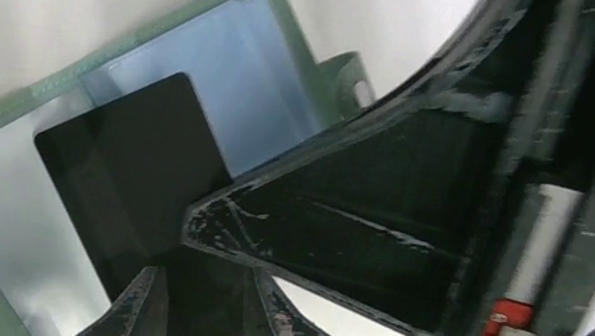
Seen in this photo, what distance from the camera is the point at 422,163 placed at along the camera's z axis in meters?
0.16

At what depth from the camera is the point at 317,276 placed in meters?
0.17

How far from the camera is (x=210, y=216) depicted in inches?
6.97

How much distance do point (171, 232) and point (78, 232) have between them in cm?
3.1

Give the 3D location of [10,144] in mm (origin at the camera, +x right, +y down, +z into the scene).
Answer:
(-89, -8, 177)

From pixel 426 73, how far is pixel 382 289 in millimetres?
59

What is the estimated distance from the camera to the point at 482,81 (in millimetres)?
154

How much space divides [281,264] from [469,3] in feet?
0.91

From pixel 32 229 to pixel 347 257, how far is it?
0.10 metres

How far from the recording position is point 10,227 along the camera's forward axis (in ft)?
0.57

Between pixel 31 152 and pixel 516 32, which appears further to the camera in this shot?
pixel 31 152

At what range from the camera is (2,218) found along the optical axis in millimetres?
171

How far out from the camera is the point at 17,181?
177 mm

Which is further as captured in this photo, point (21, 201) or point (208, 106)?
point (208, 106)

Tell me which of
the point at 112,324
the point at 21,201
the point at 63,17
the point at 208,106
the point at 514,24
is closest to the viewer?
the point at 112,324

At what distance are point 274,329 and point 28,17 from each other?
0.14 m

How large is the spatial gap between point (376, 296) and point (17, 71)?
0.13 metres

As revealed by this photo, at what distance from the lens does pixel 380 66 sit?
0.32 metres

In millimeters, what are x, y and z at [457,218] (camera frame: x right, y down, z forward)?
(41, 13, 164)

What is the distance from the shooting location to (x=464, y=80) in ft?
0.51

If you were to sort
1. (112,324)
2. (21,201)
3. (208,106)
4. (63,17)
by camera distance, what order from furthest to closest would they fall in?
1. (208,106)
2. (63,17)
3. (21,201)
4. (112,324)

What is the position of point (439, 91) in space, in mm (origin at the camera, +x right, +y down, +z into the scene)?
(34, -18, 154)

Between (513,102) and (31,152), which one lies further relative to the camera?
(31,152)
